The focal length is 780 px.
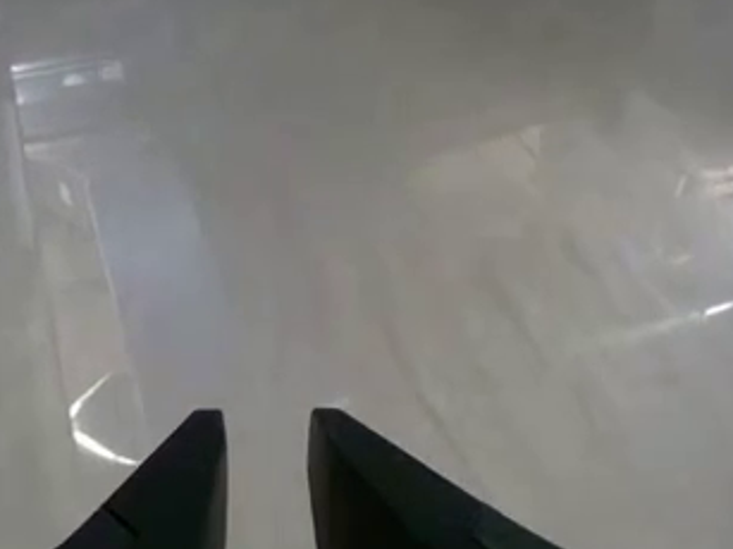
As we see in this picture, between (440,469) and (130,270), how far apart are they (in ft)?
0.29

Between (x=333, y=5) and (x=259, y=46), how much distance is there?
4.1 centimetres

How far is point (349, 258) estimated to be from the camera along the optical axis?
20.0cm

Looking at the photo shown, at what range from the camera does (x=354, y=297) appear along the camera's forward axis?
0.19m

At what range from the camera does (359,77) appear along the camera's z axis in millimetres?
269

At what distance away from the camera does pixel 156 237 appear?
0.662ft

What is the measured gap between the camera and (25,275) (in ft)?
0.61

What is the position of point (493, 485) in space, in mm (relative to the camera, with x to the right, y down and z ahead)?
(23, 40, 153)

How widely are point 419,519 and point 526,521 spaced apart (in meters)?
0.08

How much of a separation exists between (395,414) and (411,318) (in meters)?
0.03

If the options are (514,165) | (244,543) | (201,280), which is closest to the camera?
(244,543)

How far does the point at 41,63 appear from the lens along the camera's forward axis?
0.27 metres

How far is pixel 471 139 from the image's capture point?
0.24 meters

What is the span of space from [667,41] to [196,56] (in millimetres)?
160

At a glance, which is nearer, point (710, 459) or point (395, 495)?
point (395, 495)

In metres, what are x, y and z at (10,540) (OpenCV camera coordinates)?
(-0.065, 0.049, 0.134)

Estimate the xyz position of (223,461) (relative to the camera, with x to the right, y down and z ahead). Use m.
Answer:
(-0.017, 0.022, 0.090)

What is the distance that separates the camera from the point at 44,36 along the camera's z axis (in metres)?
0.28

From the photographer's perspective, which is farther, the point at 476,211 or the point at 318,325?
the point at 476,211

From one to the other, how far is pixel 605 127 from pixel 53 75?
0.18 metres

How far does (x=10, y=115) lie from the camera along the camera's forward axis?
24.3 centimetres

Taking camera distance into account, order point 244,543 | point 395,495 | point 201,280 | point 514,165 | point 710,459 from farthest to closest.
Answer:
point 514,165 → point 201,280 → point 710,459 → point 244,543 → point 395,495

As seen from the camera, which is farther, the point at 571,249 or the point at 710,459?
the point at 571,249
